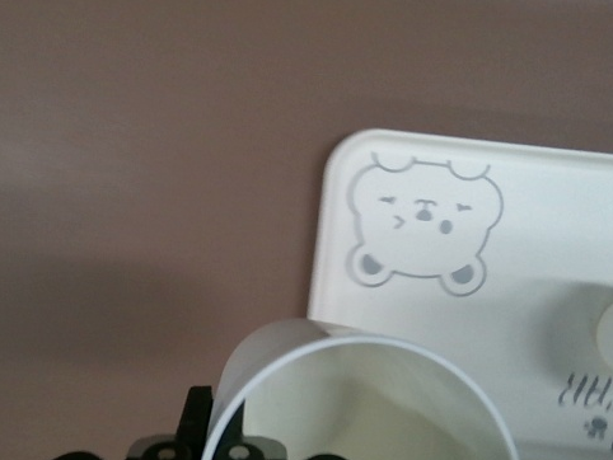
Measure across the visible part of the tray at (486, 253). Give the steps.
True size ~ 19.3 cm
Opposite edges: (312, 289), (599, 320)
Size in the image = sqrt((599 - 312)**2 + (320 - 289)**2) = 289 px
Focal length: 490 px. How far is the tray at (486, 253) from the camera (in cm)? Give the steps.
Distance = focal length * true size / size in the image = 490 * 19.3 / 289 = 32.7 cm
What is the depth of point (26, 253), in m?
0.34
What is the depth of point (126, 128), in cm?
32.8
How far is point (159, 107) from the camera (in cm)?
32.6
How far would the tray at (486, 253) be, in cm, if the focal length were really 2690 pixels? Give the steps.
Distance = focal length * true size / size in the image = 2690 * 19.3 / 289 = 179.6 cm
